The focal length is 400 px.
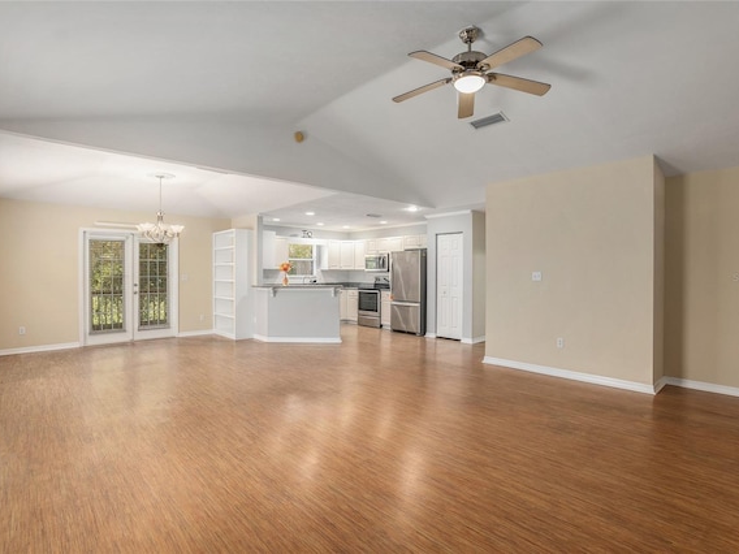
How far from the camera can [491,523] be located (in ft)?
7.38

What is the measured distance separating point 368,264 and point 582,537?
8872mm

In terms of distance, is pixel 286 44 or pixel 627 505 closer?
pixel 627 505

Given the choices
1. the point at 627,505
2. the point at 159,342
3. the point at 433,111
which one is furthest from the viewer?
the point at 159,342

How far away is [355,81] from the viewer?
3988 mm

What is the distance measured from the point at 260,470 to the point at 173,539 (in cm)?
78

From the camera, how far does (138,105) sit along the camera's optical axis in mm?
3700

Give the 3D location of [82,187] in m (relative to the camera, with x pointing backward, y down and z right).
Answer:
(-6.45, -1.44, -4.64)

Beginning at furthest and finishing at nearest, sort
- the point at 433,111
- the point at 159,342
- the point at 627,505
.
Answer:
1. the point at 159,342
2. the point at 433,111
3. the point at 627,505

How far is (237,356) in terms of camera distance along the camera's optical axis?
6445 millimetres

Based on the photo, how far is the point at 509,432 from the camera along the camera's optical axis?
11.6ft

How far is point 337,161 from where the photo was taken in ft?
19.3

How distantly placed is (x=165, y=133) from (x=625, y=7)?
4.25 meters

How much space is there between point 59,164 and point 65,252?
8.22 feet

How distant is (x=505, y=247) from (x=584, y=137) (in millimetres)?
1781

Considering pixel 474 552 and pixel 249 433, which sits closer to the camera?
pixel 474 552

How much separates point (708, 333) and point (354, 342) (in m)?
5.27

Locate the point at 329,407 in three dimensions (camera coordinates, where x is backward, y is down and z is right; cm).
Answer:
(-408, 132, -41)

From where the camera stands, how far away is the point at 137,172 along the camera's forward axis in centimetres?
577

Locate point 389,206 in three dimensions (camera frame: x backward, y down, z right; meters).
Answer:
(-7.30, -1.28, 0.36)

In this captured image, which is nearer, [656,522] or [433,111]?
[656,522]

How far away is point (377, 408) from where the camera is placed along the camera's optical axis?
4053 millimetres

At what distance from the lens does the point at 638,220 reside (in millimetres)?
4690
